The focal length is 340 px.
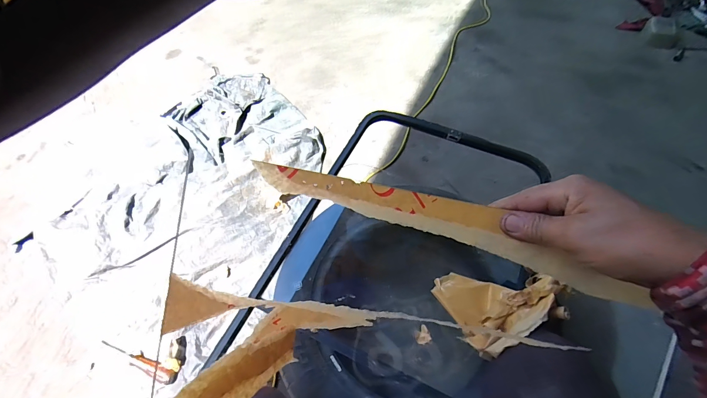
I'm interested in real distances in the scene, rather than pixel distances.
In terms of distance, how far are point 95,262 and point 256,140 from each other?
539 millimetres

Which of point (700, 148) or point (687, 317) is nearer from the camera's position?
point (687, 317)

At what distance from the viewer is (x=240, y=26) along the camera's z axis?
1467 mm

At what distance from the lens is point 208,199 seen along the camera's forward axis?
2.914 ft

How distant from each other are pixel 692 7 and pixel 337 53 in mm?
1703

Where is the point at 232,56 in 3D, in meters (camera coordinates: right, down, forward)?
(-0.490, -0.578, 1.363)

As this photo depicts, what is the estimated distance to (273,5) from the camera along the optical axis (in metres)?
1.634

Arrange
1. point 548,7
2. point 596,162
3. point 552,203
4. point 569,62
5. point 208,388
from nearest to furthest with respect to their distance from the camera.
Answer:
1. point 208,388
2. point 552,203
3. point 596,162
4. point 569,62
5. point 548,7

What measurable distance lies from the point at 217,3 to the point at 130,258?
128.7 centimetres

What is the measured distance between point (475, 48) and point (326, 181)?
53.96 inches

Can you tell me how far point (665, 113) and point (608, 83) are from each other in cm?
19.7

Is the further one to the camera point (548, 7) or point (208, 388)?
point (548, 7)

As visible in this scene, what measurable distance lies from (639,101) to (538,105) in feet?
1.102

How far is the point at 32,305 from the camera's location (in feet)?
2.689

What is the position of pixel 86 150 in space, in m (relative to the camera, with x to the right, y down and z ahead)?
(-0.865, -0.157, 1.086)

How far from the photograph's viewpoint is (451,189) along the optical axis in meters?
0.998

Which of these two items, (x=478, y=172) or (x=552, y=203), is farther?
(x=478, y=172)

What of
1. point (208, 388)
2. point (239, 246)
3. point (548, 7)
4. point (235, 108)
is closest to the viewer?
point (208, 388)

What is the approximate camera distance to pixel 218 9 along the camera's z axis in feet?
5.060

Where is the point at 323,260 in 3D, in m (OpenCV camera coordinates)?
(-0.060, 0.123, 0.676)

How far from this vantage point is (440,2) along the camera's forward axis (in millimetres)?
1631

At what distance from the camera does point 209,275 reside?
0.808 meters

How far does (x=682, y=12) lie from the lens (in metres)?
1.555
